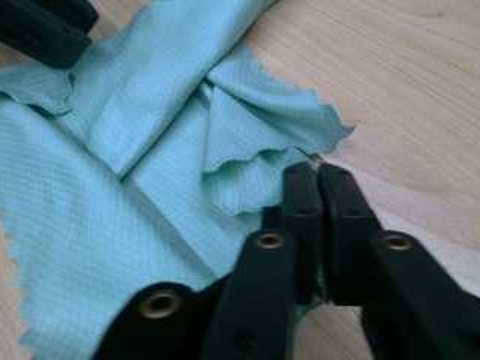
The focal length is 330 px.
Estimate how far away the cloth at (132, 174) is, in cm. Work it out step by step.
Real size: about 13.1 cm
Edges: (5, 227), (316, 99)
Size in pixels = sqrt((316 - 5)^2 + (227 - 99)^2) = 336 px
Distance from the camera = focal length * real size / size in pixels = 330 * 13.1 / 336 = 12.9 cm
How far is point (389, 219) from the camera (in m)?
0.136
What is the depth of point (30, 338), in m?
0.097
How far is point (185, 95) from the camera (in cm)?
15.5
